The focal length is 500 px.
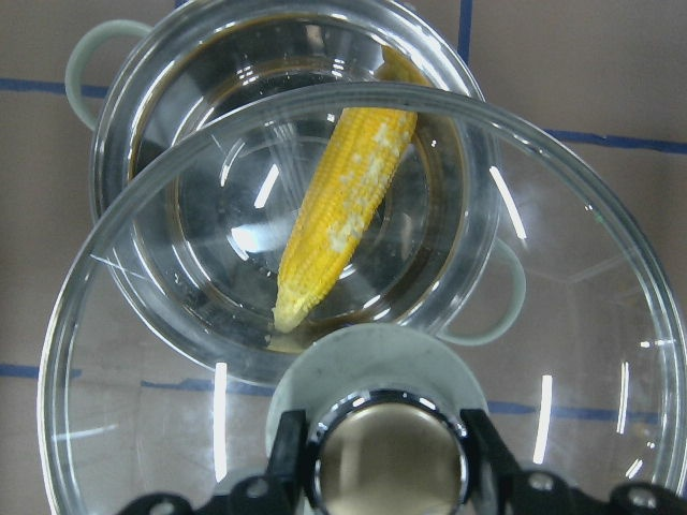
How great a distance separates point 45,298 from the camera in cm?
42.4

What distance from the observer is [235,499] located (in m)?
0.11

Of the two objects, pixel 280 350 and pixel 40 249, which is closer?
pixel 280 350

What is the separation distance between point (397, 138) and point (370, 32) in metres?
0.07

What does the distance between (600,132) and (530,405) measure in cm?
24.7

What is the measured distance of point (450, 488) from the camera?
0.13 metres

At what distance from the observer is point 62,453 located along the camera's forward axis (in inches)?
7.17

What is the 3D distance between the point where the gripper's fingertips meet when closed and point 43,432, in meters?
0.12

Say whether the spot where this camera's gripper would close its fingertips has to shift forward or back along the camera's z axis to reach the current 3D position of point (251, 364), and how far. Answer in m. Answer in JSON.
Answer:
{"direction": "forward", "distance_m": 0.143}

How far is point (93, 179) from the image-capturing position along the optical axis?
0.29 meters

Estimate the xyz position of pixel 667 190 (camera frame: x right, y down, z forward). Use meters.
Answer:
(0.284, -0.059, 0.439)

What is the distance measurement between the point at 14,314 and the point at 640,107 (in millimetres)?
570

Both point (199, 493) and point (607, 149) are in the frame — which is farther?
point (607, 149)

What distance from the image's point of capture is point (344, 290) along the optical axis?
38.5 cm

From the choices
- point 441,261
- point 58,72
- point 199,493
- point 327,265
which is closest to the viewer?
point 441,261

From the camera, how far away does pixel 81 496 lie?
183 millimetres

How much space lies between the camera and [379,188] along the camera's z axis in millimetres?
340

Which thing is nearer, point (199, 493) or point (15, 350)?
point (199, 493)

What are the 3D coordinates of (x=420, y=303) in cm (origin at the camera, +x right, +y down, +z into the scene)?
(4.6, 2.8, 30.9)

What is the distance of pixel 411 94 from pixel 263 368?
19.0 cm

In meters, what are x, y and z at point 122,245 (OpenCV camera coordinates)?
(-0.086, -0.005, 0.193)

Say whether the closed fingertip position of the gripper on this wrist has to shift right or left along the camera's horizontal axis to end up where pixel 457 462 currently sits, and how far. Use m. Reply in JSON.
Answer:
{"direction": "right", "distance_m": 0.018}

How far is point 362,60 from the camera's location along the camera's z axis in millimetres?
332

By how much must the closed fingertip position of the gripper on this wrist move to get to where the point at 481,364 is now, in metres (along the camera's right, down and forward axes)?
(0.107, 0.036, 0.277)

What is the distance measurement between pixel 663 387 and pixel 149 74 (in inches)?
11.94

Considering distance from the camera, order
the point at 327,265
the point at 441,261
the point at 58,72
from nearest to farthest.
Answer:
1. the point at 441,261
2. the point at 327,265
3. the point at 58,72

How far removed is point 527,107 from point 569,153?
0.864 feet
